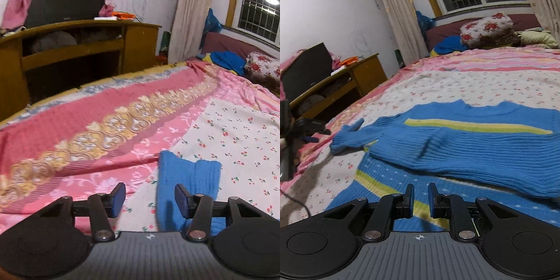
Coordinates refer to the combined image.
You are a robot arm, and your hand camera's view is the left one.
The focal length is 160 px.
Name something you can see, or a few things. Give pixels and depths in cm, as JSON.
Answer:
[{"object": "wooden cabinet", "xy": [67, 56], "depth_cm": 67.4}, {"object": "bed", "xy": [256, 138], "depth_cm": 30.1}]

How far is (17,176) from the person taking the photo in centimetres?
18.6

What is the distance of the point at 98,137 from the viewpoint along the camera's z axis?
0.881 ft

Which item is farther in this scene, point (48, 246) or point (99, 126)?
point (99, 126)

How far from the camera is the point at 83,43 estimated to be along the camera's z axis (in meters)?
0.70

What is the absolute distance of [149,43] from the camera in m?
1.08

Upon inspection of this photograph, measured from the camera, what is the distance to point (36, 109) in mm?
335

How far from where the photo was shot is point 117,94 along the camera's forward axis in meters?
0.41

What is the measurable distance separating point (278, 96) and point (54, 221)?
1.75 m

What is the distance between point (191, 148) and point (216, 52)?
71.58 inches

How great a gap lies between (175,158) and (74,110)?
248 mm

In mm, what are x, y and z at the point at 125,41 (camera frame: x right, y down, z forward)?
(-105, -650, 913)

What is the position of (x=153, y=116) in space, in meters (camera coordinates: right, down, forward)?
(0.029, -0.050, 0.336)

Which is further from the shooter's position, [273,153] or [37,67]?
[37,67]

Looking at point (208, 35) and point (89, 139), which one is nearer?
point (89, 139)

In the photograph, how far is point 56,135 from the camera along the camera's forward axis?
0.27 metres

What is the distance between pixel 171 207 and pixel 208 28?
230.0cm

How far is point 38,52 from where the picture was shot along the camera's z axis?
0.58m
